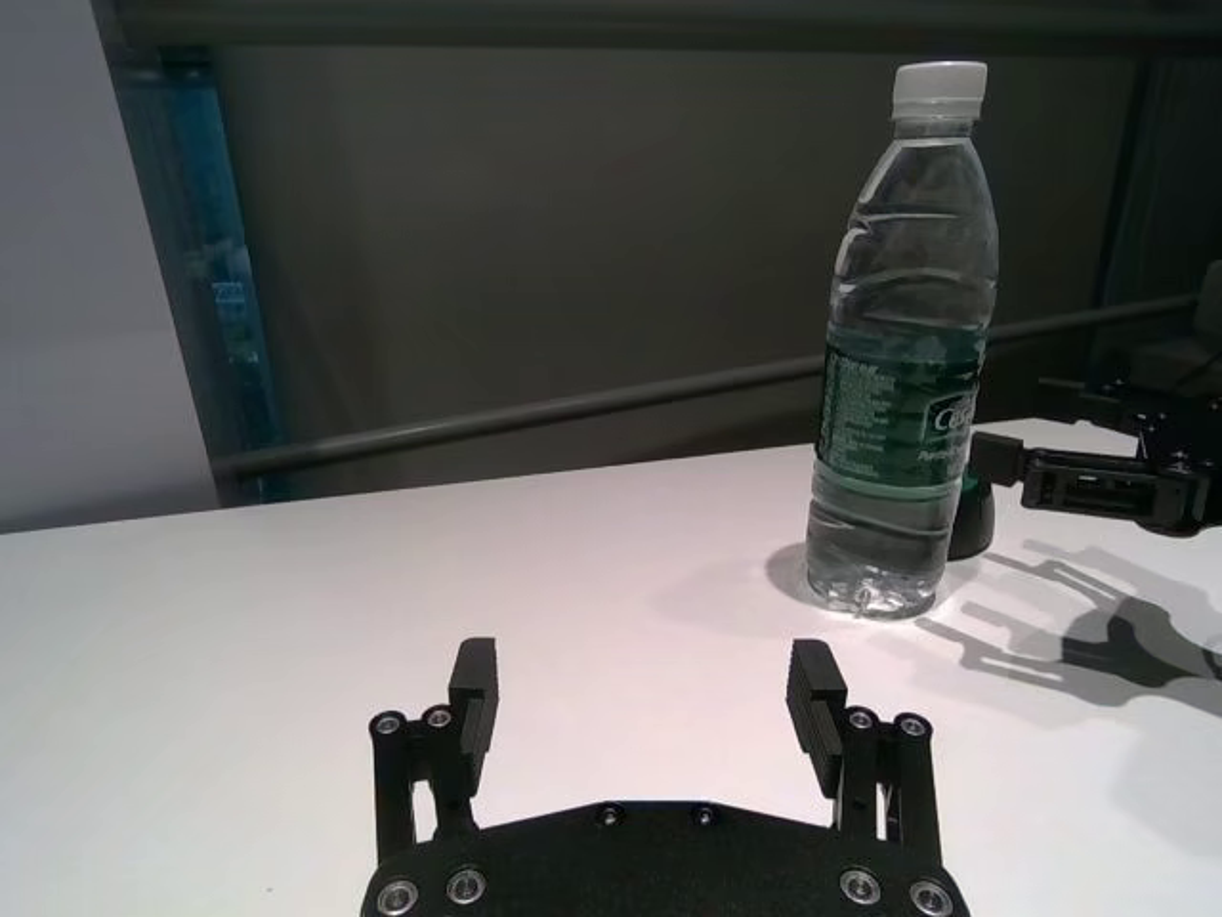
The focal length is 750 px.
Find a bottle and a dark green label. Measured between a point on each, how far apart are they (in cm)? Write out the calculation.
Bottle: pixel (913, 285), depth ≈ 27.8 cm
Dark green label: pixel (898, 415), depth ≈ 29.6 cm
Gap across the image ≈ 4.7 cm
Depth gap = 29.6 - 27.8 = 1.8 cm
Distance = √(gap across the image² + depth gap²) = √(4.7² + 1.8²) = 5.0 cm
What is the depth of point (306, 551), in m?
0.404
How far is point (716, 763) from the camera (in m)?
0.258
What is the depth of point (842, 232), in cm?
97.5
